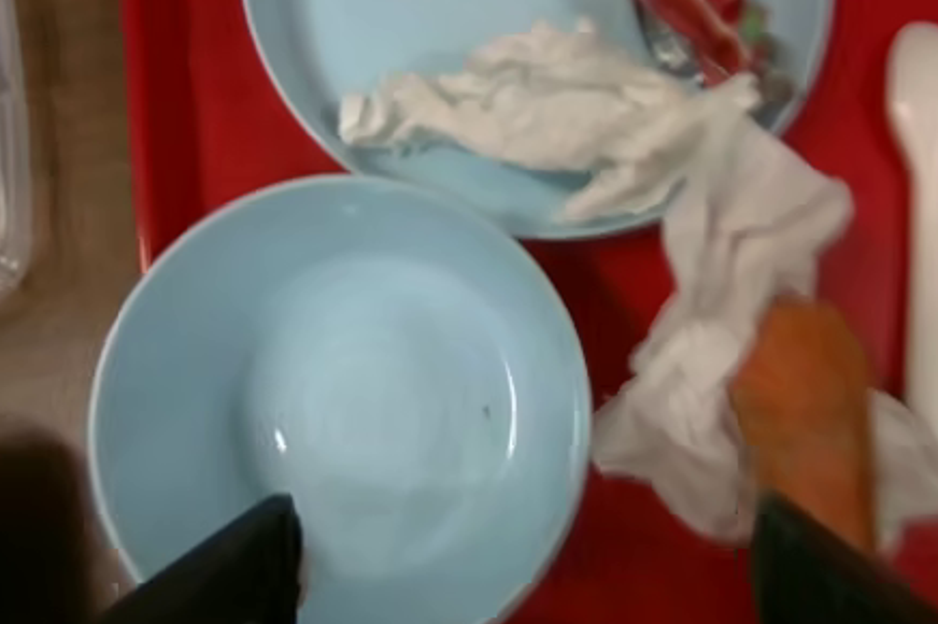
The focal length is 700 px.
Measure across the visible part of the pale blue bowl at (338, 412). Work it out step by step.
Real size ≈ 11.9 cm
Edge pixels: (127, 301), (564, 538)
Apparent size = √((564 − 127)² + (538 − 301)²) = 497 px
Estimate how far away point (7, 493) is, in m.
0.206
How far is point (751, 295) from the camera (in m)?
0.190
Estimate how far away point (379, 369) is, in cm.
21.4
